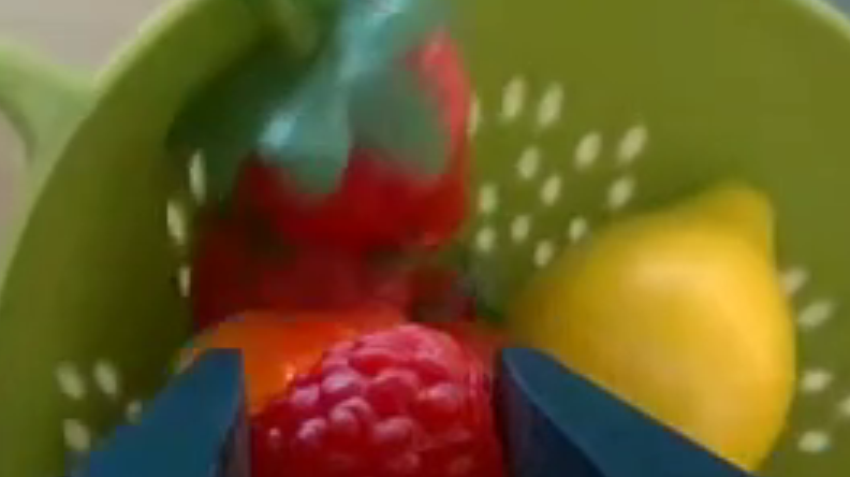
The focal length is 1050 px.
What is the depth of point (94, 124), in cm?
11.5
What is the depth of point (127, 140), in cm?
12.2
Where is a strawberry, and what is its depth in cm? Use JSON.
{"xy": [346, 136], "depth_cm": 12.2}
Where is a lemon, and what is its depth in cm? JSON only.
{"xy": [655, 323], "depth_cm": 15.1}
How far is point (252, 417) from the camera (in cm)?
10.4
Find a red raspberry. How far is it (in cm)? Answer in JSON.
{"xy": [375, 443], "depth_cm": 9.8}
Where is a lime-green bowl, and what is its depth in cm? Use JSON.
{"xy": [812, 72], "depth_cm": 15.5}
